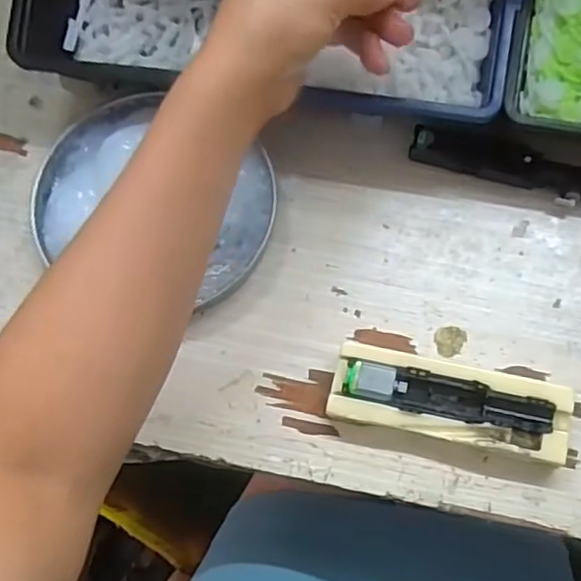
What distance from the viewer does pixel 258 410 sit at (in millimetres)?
389

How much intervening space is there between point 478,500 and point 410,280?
14.1 cm

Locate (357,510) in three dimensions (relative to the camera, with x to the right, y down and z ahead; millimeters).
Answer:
(52, 170, 479)

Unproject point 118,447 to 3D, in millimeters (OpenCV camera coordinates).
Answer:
(-76, 72, 297)

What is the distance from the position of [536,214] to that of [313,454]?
0.681ft

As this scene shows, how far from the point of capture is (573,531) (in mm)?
342

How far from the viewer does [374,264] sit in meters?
0.407

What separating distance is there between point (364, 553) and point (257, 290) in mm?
219

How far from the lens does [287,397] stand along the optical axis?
38.9 cm

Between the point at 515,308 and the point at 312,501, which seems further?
the point at 312,501

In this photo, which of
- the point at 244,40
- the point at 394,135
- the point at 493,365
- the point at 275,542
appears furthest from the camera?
the point at 275,542

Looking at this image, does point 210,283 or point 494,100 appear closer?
point 494,100

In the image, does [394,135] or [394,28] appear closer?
[394,28]

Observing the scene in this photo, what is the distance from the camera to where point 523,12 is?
37.9 centimetres

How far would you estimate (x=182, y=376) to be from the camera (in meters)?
0.399

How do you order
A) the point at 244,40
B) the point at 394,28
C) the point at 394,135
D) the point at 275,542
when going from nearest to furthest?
the point at 244,40
the point at 394,28
the point at 394,135
the point at 275,542

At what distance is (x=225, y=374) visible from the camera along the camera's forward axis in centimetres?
39.8

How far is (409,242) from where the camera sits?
16.05 inches

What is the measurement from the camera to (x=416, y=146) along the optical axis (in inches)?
16.22

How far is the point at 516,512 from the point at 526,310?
123 millimetres

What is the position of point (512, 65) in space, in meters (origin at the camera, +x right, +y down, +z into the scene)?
(0.129, -0.129, 0.372)

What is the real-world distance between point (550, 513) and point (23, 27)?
42.2 centimetres
